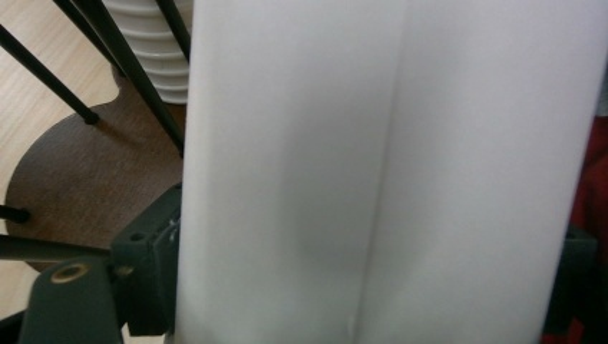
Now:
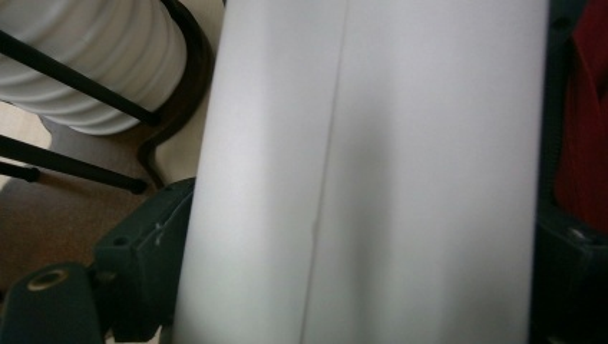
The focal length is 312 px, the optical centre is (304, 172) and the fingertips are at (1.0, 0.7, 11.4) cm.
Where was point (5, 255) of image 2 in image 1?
[44, 181]
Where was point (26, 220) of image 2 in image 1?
[75, 154]
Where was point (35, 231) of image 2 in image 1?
[80, 167]
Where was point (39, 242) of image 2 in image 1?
[81, 178]
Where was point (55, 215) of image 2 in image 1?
[103, 158]
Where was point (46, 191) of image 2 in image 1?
[101, 135]
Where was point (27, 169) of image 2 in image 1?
[90, 111]
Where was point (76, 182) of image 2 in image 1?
[131, 135]
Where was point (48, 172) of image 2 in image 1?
[107, 120]
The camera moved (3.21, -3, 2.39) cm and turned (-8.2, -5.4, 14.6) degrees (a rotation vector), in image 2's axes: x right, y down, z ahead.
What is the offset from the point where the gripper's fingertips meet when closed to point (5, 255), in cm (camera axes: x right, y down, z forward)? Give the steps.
Match in image 1: (44, 181)
Lens distortion: small
Corrected for the turn = (44, 181) rotated by (8.2, 5.4, -14.6) degrees = (96, 195)
Shift in x = 96 - 5 = 91 px
Pixels from centre = 96 - 304 = -208 px
Depth = (focal length * move right - pixels from centre * move ahead) / shift = (312 * 3.21 - (-208) * 2.39) / 91 = (1001.52 - (-497.12)) / 91 = 1498.64 / 91 = 16.5 cm
Right of the camera ~ -16.0 cm
Down from the camera ~ 4.5 cm
From the fingertips = (right, down, depth) - fingertips = (-16.0, 4.5, 16.5) - (1.0, 0.7, 11.4) = (-17.0, 3.8, 5.1) cm
Between the fingers? no
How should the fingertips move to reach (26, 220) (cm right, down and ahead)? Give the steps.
Match in image 1: (75, 154)
Lens distortion: small
Corrected for the turn = (75, 154) rotated by (8.2, 5.4, -14.6) degrees = (113, 164)
Shift in x = 113 - 26 = 87 px
Pixels from centre = 113 - 304 = -191 px
Depth = (focal length * move right - pixels from centre * move ahead) / shift = (312 * 3.21 - (-191) * 2.39) / 87 = (1001.52 - (-456.49)) / 87 = 1458.01 / 87 = 16.8 cm
Right of the camera = (x - centre x) * depth / focal length = (26 - 304) * 16.8 / 312 = -15.0 cm
Down from the camera = (y - centre y) * depth / focal length = (220 - 172) * 16.8 / 312 = 2.6 cm
From the fingertips = (right, down, depth) - fingertips = (-15.0, 2.6, 16.8) - (1.0, 0.7, 11.4) = (-16.0, 1.9, 5.4) cm
Between the fingers? no
